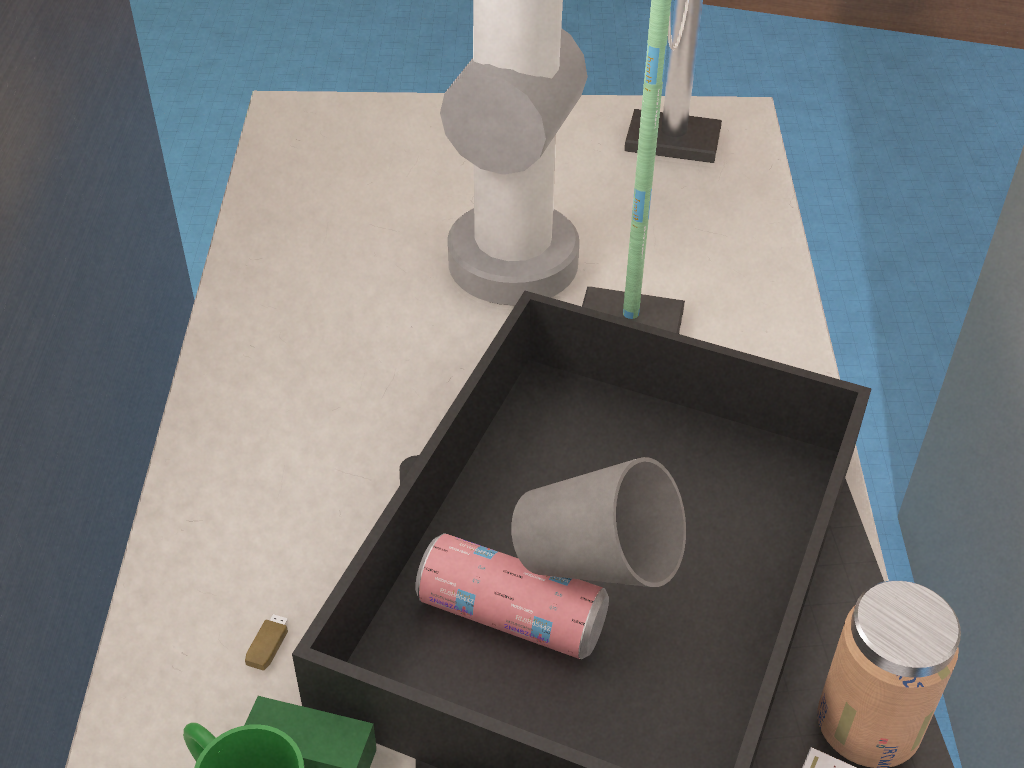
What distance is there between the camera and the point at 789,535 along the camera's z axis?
40.32 inches

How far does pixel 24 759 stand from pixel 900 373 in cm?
159.6

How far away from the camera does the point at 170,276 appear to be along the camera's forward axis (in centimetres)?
159.7

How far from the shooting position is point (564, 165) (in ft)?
4.530

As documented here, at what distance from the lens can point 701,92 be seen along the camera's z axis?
9.415ft

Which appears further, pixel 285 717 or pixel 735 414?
pixel 735 414

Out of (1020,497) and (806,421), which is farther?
(1020,497)

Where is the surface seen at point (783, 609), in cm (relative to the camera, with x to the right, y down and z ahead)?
(20.3, 16.9, 97.4)

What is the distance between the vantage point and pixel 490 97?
3.527 ft

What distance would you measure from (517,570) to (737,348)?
0.360m

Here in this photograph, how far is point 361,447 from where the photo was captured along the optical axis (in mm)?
1092

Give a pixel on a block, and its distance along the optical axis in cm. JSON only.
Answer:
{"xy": [319, 734], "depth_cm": 86.3}

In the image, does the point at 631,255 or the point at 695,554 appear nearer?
the point at 695,554

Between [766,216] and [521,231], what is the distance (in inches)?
11.18

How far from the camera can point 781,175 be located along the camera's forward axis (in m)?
1.371

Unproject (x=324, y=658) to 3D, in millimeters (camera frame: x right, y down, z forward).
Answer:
(-123, 181, 856)

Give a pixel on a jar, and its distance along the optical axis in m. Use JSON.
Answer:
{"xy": [888, 673], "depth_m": 0.811}

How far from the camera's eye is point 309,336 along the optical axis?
1188 mm

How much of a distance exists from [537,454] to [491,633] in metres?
0.181
